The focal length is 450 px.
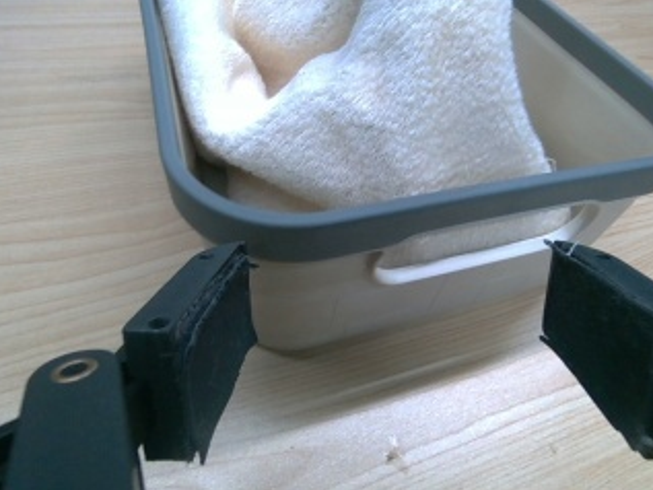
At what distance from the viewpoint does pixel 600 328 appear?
8.0 centimetres

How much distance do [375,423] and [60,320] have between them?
135 millimetres

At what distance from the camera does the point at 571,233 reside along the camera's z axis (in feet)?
0.54

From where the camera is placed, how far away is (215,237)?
120mm

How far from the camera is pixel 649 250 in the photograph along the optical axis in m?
0.24

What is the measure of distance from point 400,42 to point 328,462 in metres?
0.14

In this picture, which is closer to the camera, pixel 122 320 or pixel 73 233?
pixel 122 320

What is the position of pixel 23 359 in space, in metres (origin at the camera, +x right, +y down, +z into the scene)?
(-0.116, 0.044, 0.178)

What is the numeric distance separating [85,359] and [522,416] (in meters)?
0.17

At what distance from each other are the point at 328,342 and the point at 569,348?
11.4 cm

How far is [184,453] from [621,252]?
25.0cm

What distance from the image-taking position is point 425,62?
0.415ft

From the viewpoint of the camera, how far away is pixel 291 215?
4.47 inches

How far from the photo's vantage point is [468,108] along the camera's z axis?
0.13 meters

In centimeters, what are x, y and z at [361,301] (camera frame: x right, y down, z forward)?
(1.3, 2.0, 16.0)

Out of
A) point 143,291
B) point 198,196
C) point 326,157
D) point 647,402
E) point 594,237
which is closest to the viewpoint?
point 647,402

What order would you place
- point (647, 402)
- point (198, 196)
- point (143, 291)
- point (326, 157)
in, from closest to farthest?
point (647, 402) → point (198, 196) → point (326, 157) → point (143, 291)

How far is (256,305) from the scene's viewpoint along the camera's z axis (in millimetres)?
156

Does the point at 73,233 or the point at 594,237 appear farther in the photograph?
the point at 73,233

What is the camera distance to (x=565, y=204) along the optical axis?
0.14 meters

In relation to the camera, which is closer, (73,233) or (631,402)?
(631,402)

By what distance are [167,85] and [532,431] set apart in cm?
18.5

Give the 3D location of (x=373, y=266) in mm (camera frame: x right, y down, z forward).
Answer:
(15, 7, 140)
